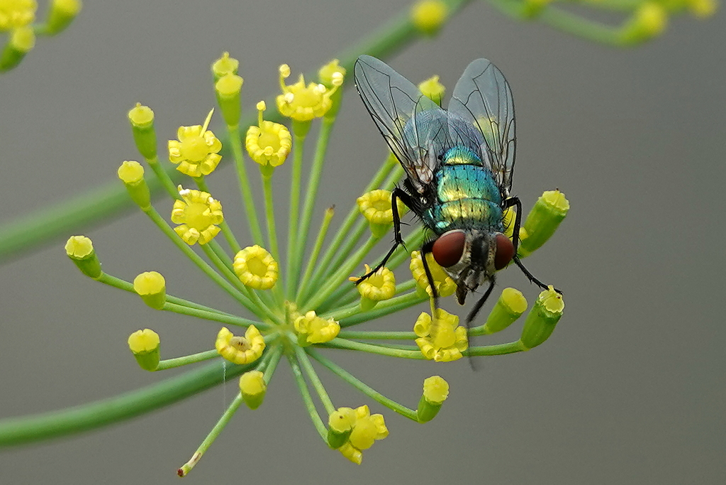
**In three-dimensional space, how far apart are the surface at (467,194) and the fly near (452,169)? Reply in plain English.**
The Euclidean distance from the surface at (467,194) to the fly near (452,169) measures 2 mm.

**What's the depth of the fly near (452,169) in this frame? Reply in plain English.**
Measured from the camera, the fly near (452,169) is 53 mm away.

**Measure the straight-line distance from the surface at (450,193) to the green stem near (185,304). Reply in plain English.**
From the surface at (450,193) to the green stem near (185,304) it is 11 mm.

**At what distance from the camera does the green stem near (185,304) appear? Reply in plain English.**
From the viewpoint of this photo, the green stem near (185,304) is 48 mm away.

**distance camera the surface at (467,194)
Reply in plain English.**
From the lens, the surface at (467,194) is about 52 mm away.

